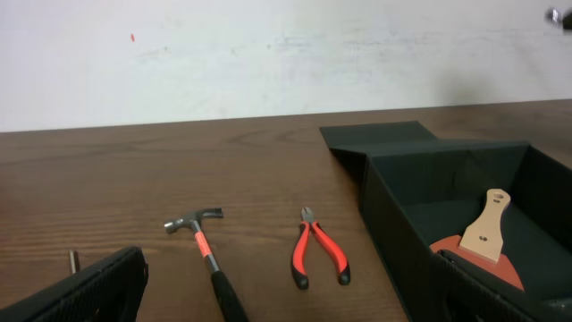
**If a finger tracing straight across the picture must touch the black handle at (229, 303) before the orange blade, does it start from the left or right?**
left

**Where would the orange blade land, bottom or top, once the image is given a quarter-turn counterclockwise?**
top

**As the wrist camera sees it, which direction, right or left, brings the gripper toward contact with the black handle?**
left

